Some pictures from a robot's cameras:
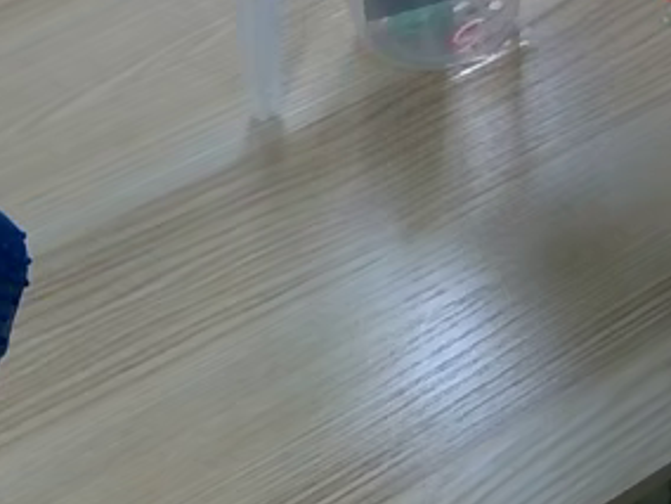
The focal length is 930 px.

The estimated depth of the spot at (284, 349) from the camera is 13.4 inches.
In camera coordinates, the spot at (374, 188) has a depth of 15.0 inches.
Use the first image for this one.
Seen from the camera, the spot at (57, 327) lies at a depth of 14.2 inches.
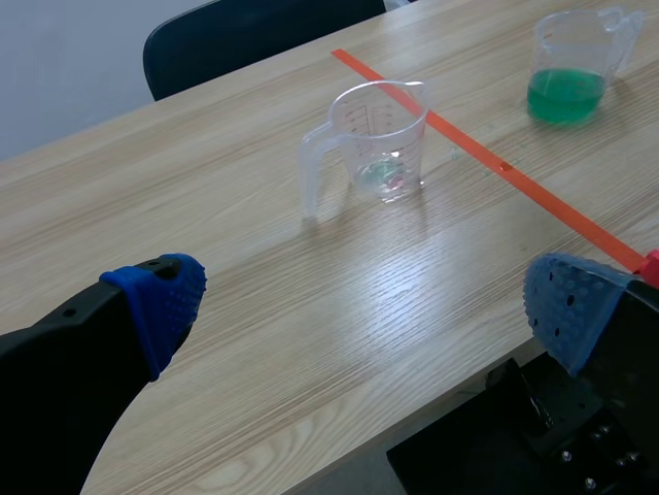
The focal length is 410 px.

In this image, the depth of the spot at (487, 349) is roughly 11.8 inches.
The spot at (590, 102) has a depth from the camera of 17.0 inches.
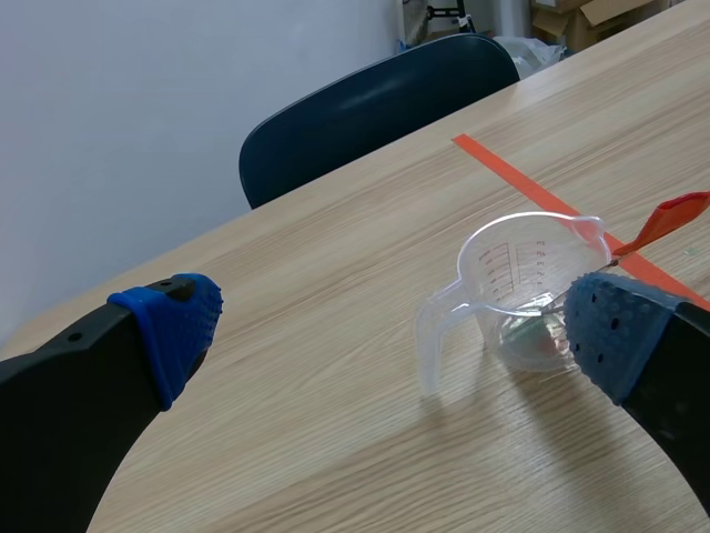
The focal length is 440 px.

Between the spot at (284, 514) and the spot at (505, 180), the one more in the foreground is the spot at (284, 514).
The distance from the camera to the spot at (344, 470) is 12.2 inches.
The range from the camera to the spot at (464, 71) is 25.1 inches.
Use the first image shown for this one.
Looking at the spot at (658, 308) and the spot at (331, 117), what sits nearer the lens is the spot at (658, 308).
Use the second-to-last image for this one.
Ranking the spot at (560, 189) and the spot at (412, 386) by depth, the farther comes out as the spot at (560, 189).
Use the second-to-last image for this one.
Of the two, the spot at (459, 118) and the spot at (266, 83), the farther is the spot at (266, 83).
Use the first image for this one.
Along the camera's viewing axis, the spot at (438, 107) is 15.8 inches out.
